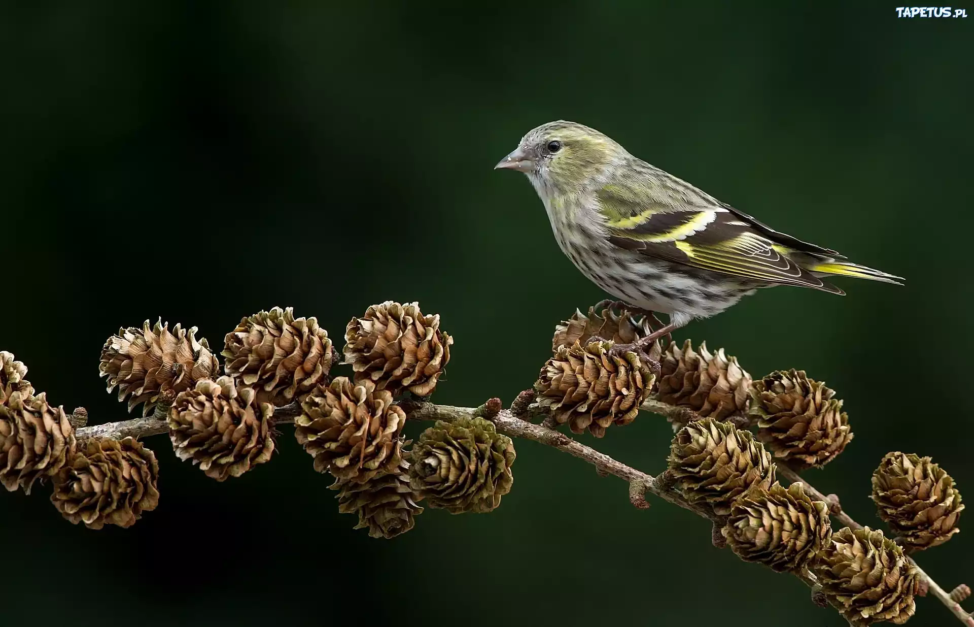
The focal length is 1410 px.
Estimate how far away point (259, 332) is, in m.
0.394
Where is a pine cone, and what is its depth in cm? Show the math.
Pixel: (155, 363)
Edges: (98, 369), (214, 355)
Size in pixels = √((214 - 98)² + (369 - 355)²) = 117 px
Physical size ≈ 3.3 cm
Depth = focal length × physical size / size in pixels = 1410 × 3.3 / 117 = 39.8 cm
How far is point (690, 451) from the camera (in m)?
0.395
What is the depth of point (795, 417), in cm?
42.8
